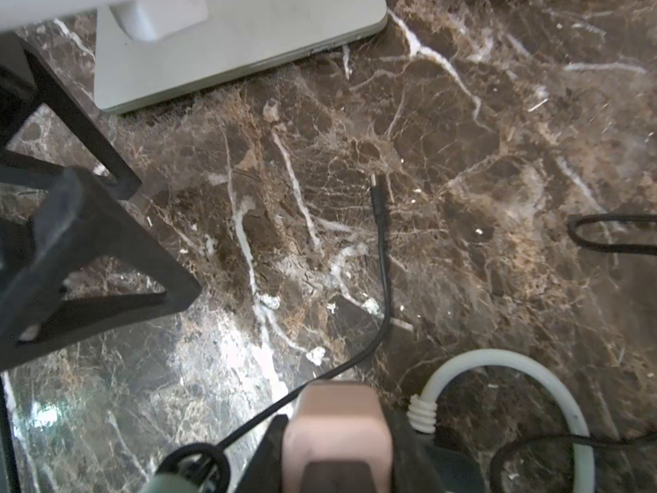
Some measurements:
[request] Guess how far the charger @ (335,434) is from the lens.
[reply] 7.0 centimetres or so.
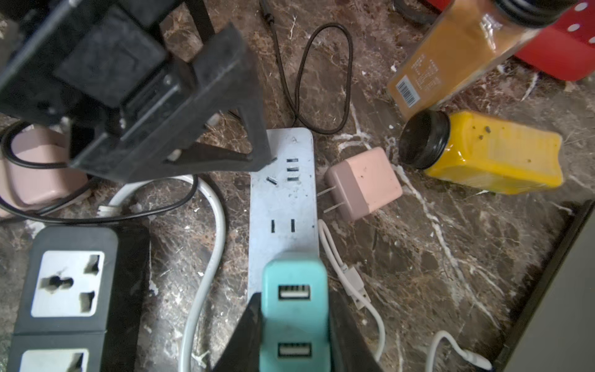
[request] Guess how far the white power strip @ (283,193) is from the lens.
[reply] 13.7 centimetres or so.
